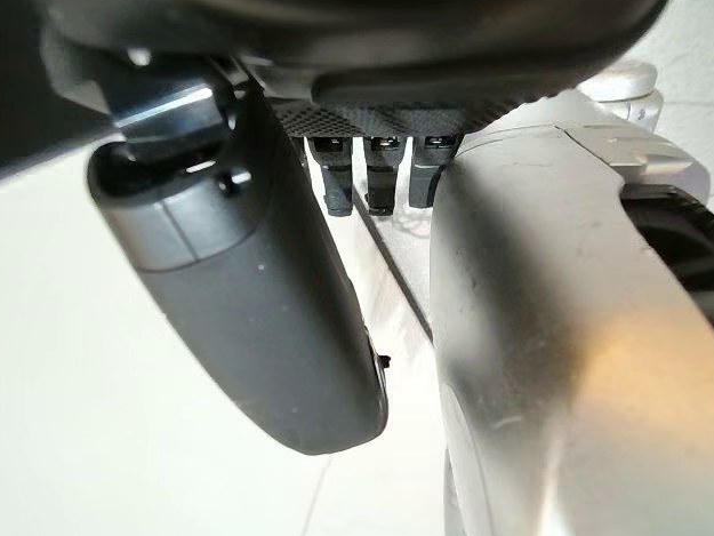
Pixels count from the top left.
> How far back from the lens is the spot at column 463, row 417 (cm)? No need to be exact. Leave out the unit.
9
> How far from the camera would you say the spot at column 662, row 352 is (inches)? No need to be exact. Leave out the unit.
3
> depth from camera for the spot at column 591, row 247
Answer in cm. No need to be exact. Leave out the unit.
9
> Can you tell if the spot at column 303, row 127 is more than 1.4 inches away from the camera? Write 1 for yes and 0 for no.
1
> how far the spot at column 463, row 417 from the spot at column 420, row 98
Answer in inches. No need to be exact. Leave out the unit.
3
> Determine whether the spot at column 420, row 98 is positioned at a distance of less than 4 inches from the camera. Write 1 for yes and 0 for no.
1
